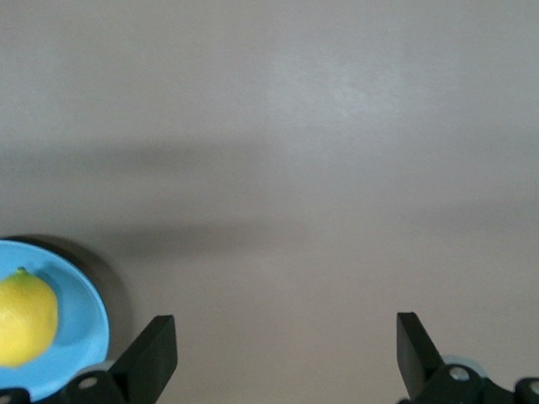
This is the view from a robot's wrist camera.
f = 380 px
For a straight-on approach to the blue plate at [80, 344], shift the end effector 0.24 m to the left and 0.14 m down.
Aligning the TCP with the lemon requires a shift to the left.
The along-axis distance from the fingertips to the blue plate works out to 0.22 m.
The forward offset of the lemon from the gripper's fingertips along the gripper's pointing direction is 0.18 m.
